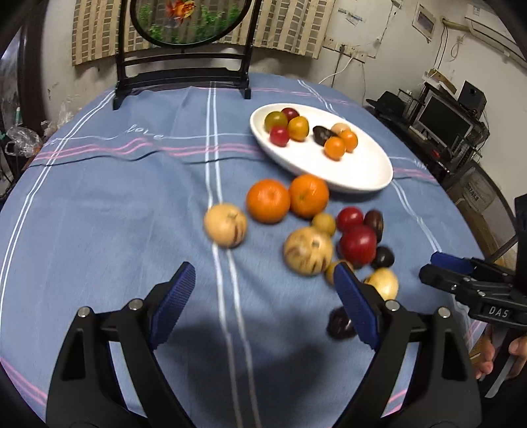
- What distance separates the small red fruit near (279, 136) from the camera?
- 0.289 meters
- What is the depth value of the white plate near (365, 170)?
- 0.319 meters
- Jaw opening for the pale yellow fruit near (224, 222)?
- 0.040 meters
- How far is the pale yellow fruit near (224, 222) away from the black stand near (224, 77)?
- 0.468 meters
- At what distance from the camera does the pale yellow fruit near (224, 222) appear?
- 0.168 meters
